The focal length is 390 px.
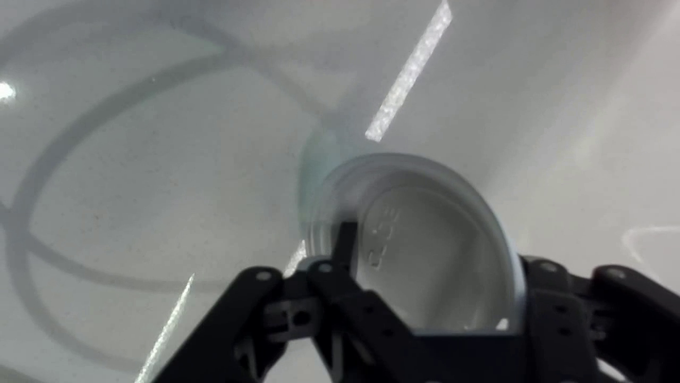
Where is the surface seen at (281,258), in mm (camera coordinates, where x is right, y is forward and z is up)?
(-25, 164, -27)

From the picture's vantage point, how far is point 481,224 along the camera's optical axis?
6.57 inches

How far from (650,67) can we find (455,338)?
0.547 feet

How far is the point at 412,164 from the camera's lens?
0.525 feet

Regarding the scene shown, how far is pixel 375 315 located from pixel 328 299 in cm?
1.4

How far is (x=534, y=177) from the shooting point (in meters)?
0.18

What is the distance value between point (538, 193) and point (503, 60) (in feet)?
0.21

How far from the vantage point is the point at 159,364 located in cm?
16.6

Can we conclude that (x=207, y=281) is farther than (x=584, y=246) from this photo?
No

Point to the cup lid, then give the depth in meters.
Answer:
(425,255), 0.170 meters

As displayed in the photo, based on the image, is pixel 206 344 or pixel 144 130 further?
pixel 144 130

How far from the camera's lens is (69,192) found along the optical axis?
0.460 ft

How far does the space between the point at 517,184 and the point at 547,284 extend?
2.96 inches

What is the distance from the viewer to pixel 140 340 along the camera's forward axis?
16.1cm

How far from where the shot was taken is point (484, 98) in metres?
0.16

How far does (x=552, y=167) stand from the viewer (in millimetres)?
181

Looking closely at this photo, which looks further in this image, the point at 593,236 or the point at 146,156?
the point at 593,236

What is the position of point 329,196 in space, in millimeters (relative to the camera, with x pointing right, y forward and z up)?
(-5, 160, -1)
